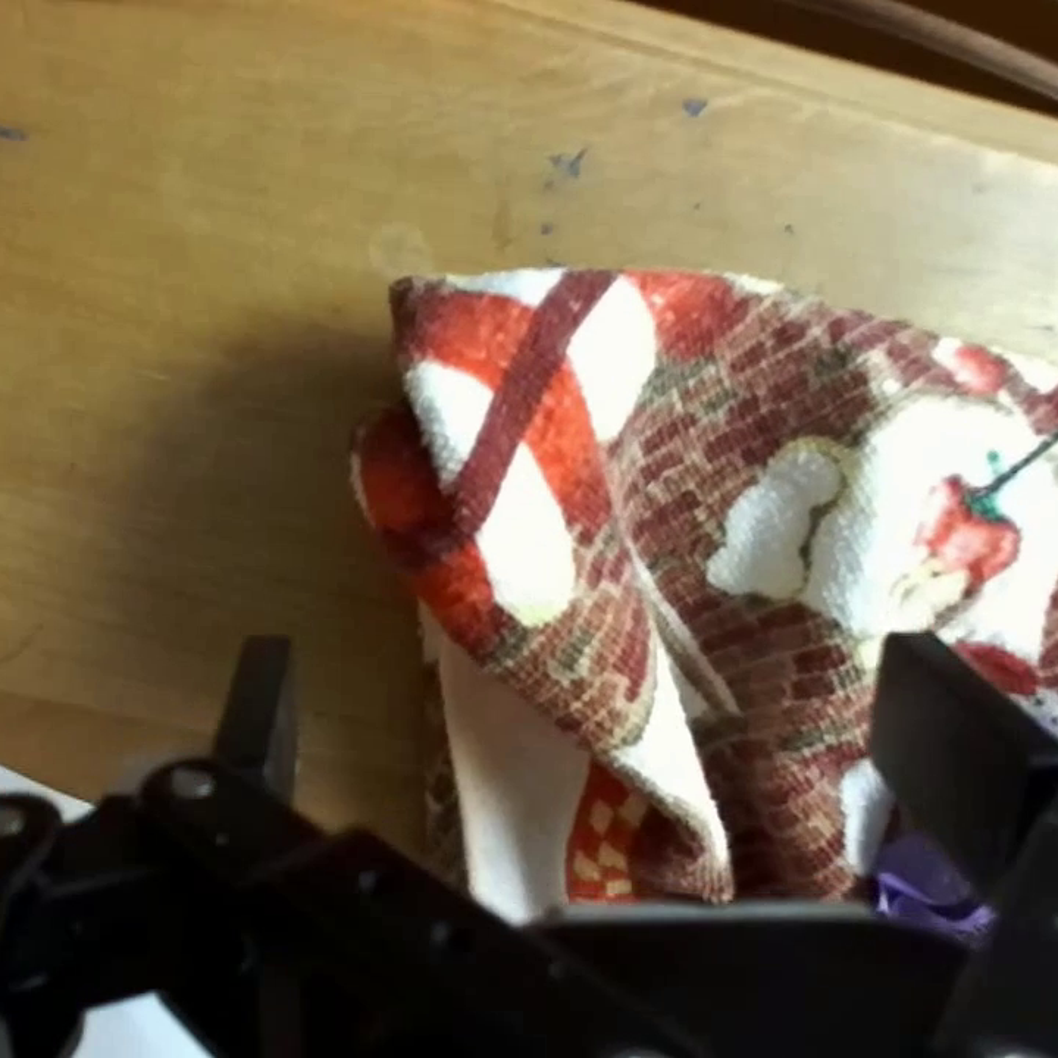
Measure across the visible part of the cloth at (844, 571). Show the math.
Real size ≈ 12.5 cm
Opposite edges: (827, 305), (864, 875)
Size in the image = √((864 - 827)² + (875 - 305)²) = 571 px
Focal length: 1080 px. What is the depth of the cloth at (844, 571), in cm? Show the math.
Distance = focal length × real size / size in the image = 1080 × 12.5 / 571 = 23.6 cm
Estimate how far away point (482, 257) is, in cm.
24.7
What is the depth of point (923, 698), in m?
0.145
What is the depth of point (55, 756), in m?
0.262
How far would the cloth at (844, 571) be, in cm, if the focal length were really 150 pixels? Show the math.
Distance = focal length × real size / size in the image = 150 × 12.5 / 571 = 3.3 cm
